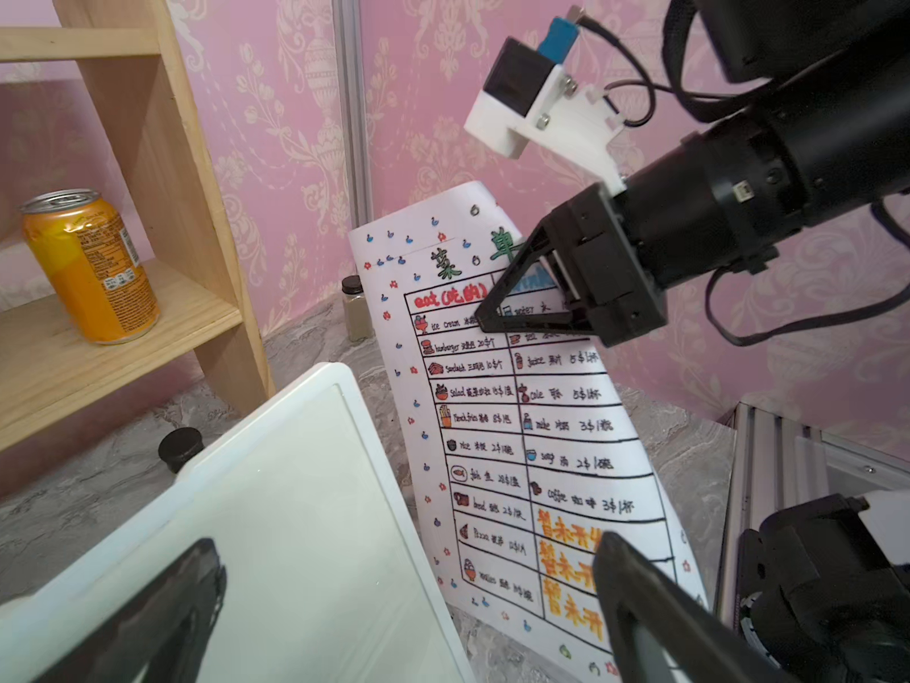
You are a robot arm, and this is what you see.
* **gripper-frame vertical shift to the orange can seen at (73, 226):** up 1.0 in
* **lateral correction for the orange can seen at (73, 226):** left
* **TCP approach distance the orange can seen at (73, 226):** 9.1 in
